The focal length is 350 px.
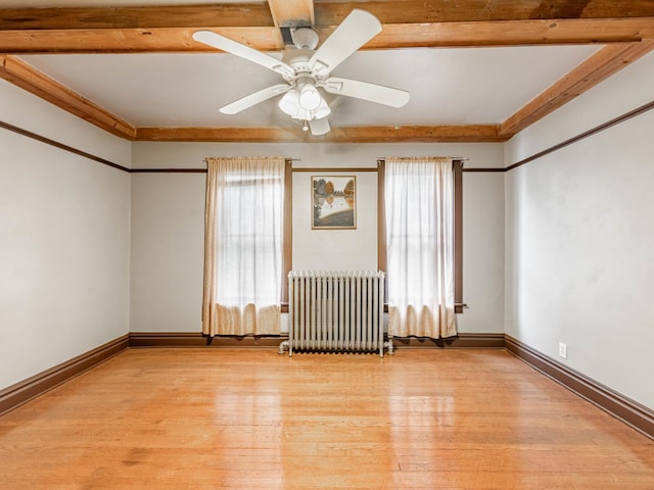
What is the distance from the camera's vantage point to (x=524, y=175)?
3.81 m

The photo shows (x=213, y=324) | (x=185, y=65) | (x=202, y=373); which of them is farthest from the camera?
(x=213, y=324)

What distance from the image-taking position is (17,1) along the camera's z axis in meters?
1.99

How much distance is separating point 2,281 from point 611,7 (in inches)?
171

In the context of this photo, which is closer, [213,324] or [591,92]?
[591,92]

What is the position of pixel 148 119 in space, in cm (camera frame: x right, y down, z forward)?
(-194, -136, 384)

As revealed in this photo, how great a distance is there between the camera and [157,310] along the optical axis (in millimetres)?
4281

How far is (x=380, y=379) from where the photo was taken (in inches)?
128

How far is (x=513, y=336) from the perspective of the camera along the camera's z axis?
4.04m

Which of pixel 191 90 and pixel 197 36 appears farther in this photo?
pixel 191 90

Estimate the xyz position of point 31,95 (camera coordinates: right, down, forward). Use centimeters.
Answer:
(-242, -122, 288)

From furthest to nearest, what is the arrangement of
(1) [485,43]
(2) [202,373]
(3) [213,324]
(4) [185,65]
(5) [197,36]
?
(3) [213,324] → (2) [202,373] → (4) [185,65] → (1) [485,43] → (5) [197,36]

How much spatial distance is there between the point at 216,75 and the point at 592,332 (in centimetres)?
360

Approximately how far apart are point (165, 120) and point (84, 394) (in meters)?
2.78

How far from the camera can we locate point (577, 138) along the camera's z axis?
2951 millimetres

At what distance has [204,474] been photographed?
75.2 inches

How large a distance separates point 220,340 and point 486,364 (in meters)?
3.01

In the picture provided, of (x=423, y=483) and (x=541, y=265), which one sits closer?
(x=423, y=483)

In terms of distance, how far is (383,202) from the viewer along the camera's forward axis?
167 inches

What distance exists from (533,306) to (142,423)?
3.66 meters

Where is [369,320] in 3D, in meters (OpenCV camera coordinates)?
(0.48, 0.84, 3.96)

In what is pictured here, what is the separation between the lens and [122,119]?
12.5ft

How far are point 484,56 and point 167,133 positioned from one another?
11.0 feet
